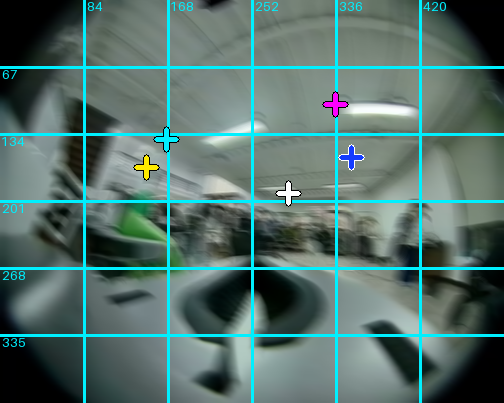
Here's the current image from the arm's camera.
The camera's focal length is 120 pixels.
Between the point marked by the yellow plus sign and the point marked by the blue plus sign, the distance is 16ft.
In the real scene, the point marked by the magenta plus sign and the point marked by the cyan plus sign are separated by 11ft, point to point.
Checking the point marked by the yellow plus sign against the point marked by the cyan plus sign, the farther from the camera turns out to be the point marked by the cyan plus sign.
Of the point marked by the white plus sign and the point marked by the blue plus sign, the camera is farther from the point marked by the white plus sign.
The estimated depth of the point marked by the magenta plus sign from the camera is 4ft.
